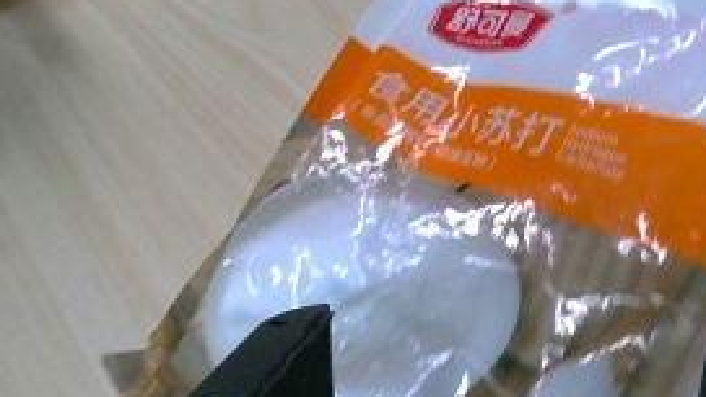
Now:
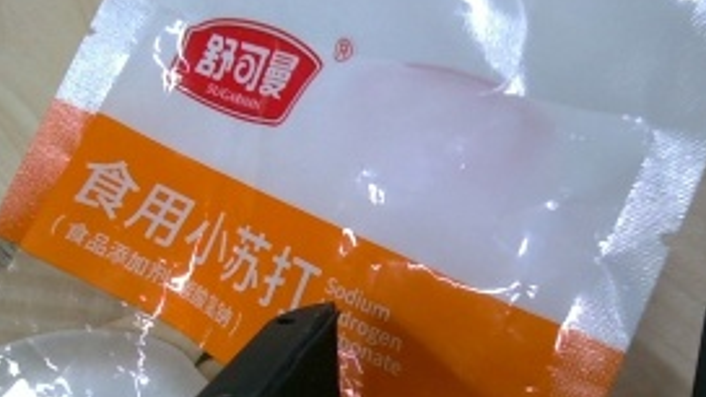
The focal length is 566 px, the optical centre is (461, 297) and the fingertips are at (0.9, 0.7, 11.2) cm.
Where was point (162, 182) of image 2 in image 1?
[426, 88]
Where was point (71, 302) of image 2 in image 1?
[360, 154]
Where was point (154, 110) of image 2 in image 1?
[418, 48]
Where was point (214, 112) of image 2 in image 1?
[462, 50]
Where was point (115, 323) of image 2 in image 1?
[391, 169]
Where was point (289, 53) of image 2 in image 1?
[525, 12]
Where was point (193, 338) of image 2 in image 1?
[450, 178]
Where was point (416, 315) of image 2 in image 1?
[638, 137]
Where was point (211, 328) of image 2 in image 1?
[467, 170]
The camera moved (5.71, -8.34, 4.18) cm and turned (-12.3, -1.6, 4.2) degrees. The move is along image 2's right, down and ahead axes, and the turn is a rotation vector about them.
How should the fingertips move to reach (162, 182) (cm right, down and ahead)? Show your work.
Same point in image 1: (426, 88)
Lens distortion: small
Corrected for the turn = (426, 88) rotated by (12.3, 1.6, -4.2) degrees = (417, -61)
Disparity in x = 417 − 162 = 255 px
Pixels from centre = 417 − 461 = -44 px
Depth = (focal length × move right − pixels from centre × move ahead) ÷ disparity = (566 × 5.71 − (-44) × 4.18) ÷ 255 = (3231.86 − (-183.92)) ÷ 255 = 3415.78 ÷ 255 = 13.4 cm
Right of the camera = (x − centre x) × depth ÷ focal length = (162 − 461) × 13.4 ÷ 566 = -7.1 cm
Down from the camera = (y − centre y) × depth ÷ focal length = (182 − 297) × 13.4 ÷ 566 = -2.7 cm
From the fingertips = (right, down, depth) − fingertips = (-7.1, -2.7, 13.4) − (0.9, 0.7, 11.2) = (-8.0, -3.4, 2.2) cm
Would the fingertips close on that exact spot? no
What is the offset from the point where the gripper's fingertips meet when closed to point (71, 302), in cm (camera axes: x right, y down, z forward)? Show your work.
Same point in image 1: (360, 154)
Lens distortion: small
Corrected for the turn = (360, 154) rotated by (12.3, 1.6, -4.2) degrees = (353, 24)
Disparity in x = 353 − 71 = 282 px
Pixels from centre = 353 − 461 = -108 px
Depth = (focal length × move right − pixels from centre × move ahead) ÷ disparity = (566 × 5.71 − (-108) × 4.18) ÷ 282 = (3231.86 − (-451.44)) ÷ 282 = 3683.3 ÷ 282 = 13.1 cm
Right of the camera = (x − centre x) × depth ÷ focal length = (71 − 461) × 13.1 ÷ 566 = -9.0 cm
Down from the camera = (y − centre y) × depth ÷ focal length = (302 − 297) × 13.1 ÷ 566 = 0.1 cm
From the fingertips = (right, down, depth) − fingertips = (-9.0, 0.1, 13.1) − (0.9, 0.7, 11.2) = (-9.9, -0.6, 1.9) cm
Would the fingertips close on that exact spot? no
